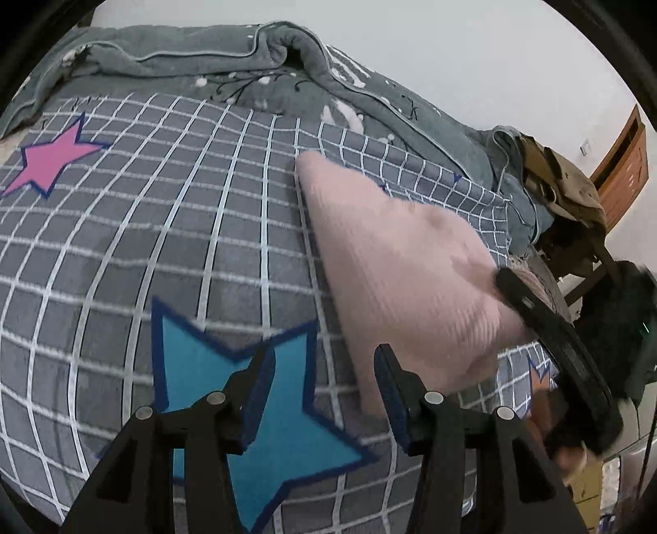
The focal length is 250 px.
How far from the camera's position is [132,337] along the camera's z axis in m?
0.117

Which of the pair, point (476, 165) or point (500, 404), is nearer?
point (500, 404)

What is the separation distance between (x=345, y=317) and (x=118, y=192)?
23.8 cm

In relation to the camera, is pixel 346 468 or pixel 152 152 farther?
pixel 152 152

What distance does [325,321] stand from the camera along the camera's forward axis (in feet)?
0.612

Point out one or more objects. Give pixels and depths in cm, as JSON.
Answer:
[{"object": "pink ribbed knit garment", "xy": [403, 263], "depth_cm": 18.5}]

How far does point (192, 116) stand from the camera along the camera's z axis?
0.273 m

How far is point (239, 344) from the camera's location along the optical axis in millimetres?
147

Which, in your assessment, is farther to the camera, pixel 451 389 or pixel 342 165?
pixel 342 165

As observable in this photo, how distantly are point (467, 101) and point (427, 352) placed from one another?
0.947 m

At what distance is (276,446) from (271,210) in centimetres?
20.6

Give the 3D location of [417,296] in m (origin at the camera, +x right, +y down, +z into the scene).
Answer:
(0.065, 0.008, 0.168)

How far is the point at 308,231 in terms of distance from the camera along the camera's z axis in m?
0.244

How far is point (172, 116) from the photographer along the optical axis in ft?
0.833

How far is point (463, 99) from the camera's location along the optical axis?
2.004ft

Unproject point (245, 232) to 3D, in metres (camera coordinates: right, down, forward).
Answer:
(-0.068, -0.046, 0.208)

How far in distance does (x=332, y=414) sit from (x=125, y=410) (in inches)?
5.00

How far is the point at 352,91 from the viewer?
37.7 centimetres
